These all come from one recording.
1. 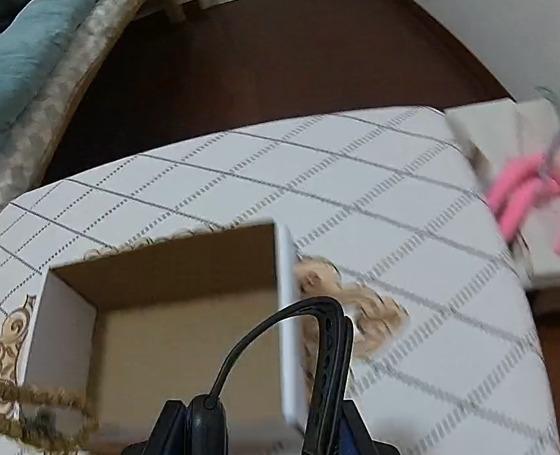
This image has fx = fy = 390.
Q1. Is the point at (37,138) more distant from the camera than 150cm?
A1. no

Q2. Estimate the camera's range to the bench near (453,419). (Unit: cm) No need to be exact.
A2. 21cm

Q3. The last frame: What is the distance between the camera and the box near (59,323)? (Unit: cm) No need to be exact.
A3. 25cm

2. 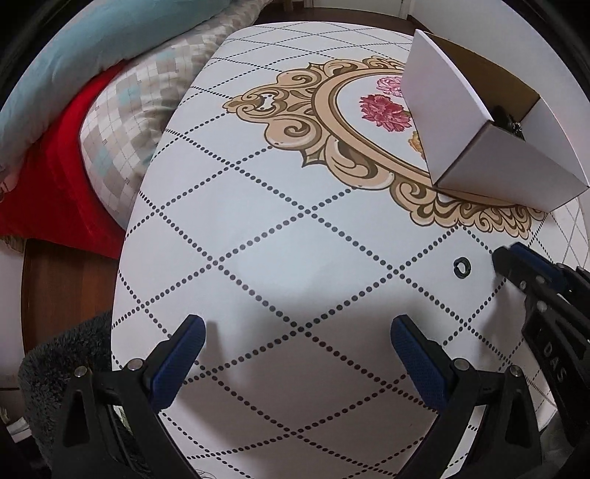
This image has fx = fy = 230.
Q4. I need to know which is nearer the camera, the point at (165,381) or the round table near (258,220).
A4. the point at (165,381)

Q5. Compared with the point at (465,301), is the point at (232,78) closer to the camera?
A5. no

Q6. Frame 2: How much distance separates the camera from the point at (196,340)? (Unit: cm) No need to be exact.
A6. 10cm

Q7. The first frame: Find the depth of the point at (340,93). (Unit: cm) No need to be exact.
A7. 118cm

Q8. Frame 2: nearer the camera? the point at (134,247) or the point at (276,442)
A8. the point at (276,442)

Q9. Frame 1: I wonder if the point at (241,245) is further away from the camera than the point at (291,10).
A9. no

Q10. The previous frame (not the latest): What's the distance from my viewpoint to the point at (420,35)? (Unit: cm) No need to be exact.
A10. 137cm

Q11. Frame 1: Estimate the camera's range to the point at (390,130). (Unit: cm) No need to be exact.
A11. 37cm

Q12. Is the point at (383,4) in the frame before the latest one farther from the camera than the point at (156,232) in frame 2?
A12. yes

